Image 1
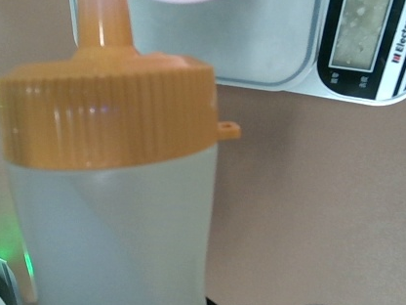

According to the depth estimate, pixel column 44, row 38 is 28.5 cm from the camera.
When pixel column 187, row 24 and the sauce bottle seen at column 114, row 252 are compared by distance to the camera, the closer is the sauce bottle seen at column 114, row 252.
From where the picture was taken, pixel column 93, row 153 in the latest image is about 6.9 cm away.
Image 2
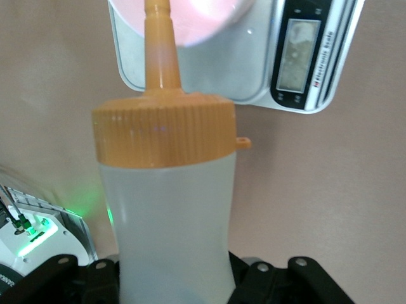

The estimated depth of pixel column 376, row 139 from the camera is 22.0 cm.
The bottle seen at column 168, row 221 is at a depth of 7.8 cm.
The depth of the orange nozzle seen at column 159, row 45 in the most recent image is 8.8 cm.
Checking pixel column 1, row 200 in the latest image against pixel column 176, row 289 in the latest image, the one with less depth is pixel column 176, row 289 in the latest image.
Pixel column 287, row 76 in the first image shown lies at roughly 20.2 cm from the camera.
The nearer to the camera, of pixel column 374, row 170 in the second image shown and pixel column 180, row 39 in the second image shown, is pixel column 180, row 39 in the second image shown.
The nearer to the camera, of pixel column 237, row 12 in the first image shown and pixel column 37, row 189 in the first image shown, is pixel column 37, row 189 in the first image shown.
